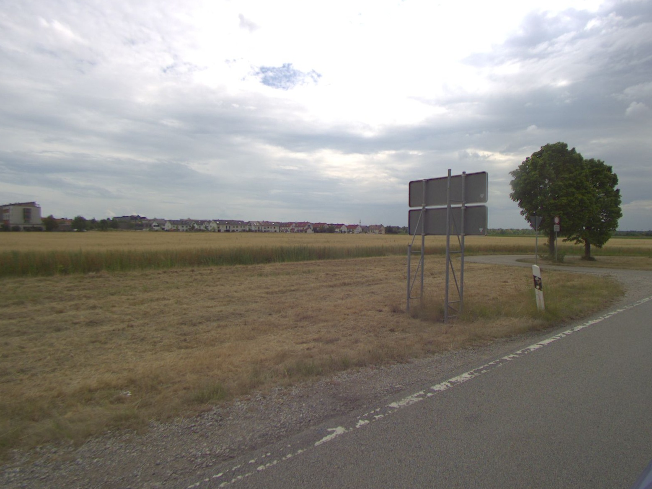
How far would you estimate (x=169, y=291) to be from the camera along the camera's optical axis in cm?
1134

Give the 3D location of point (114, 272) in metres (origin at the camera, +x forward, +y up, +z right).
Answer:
(15.71, -1.00, -7.82)

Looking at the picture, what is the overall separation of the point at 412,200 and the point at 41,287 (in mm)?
10459

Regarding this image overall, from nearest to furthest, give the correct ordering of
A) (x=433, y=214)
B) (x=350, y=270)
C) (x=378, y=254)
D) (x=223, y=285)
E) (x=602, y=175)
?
(x=433, y=214) < (x=223, y=285) < (x=350, y=270) < (x=378, y=254) < (x=602, y=175)

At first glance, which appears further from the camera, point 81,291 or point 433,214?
point 81,291

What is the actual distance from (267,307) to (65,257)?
37.5 feet

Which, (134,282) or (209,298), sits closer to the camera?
(209,298)

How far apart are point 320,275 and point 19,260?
436 inches

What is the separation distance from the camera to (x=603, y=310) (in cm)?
838

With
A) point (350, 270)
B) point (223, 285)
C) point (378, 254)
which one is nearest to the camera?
point (223, 285)

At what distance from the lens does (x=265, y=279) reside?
14400mm

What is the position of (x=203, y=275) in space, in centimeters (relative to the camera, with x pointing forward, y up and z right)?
(1575, -112, -455)

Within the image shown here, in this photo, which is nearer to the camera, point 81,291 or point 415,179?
point 415,179

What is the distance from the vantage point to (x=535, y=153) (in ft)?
101

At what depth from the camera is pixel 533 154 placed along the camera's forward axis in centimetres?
2879

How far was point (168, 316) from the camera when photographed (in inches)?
338

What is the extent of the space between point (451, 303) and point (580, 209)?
86.3 ft

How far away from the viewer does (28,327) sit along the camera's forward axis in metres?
7.32

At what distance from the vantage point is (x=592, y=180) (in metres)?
32.3

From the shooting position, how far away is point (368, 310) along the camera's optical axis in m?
9.23

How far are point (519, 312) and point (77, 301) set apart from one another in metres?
9.58

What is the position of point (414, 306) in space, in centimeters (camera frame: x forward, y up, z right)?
(873, -126, 187)

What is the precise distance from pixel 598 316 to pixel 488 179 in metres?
3.28
